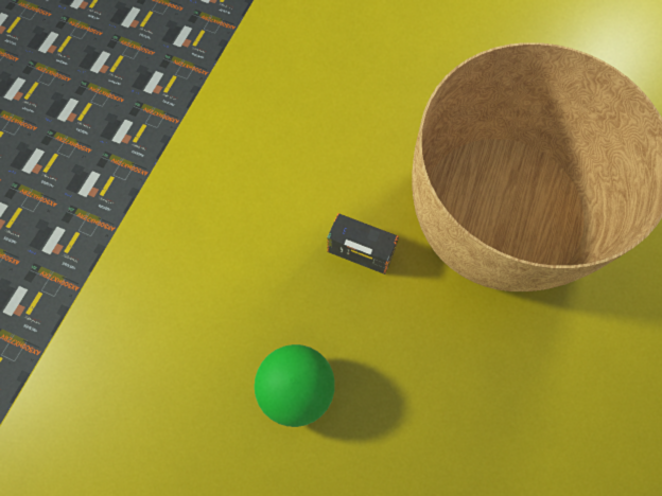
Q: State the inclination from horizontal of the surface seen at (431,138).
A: 80 degrees.
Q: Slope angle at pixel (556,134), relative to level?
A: 75 degrees.
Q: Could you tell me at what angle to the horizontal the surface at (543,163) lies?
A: 0 degrees.
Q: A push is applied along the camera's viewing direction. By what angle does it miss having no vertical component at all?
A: 70 degrees.
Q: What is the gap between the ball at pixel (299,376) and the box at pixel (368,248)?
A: 10 centimetres.
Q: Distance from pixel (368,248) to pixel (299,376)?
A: 13 centimetres.
